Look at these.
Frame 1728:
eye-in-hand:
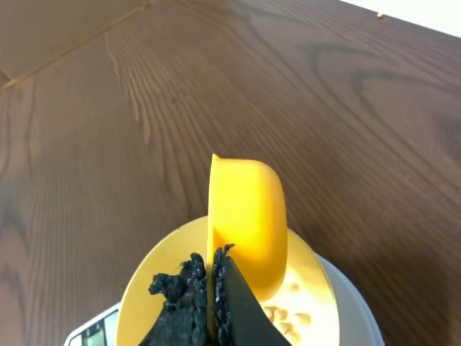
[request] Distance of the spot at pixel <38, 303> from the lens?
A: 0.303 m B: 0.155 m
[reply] A
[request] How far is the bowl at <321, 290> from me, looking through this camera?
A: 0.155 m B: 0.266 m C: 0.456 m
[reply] A
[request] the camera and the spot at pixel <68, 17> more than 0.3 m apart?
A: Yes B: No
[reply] A
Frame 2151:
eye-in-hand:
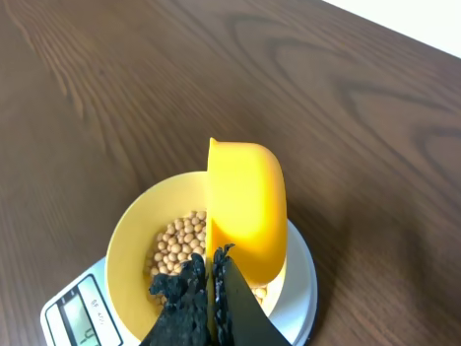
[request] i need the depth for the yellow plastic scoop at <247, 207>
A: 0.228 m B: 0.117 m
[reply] B
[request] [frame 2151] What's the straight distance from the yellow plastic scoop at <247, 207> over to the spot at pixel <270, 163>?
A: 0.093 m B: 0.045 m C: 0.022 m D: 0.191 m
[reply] C
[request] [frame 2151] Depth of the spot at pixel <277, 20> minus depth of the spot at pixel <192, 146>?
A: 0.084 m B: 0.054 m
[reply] A
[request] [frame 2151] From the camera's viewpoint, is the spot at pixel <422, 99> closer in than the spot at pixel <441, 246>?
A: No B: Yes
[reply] A
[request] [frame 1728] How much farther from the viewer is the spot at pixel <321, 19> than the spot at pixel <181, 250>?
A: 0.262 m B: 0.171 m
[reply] A
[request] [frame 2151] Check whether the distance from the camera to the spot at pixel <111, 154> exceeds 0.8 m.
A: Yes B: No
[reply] B
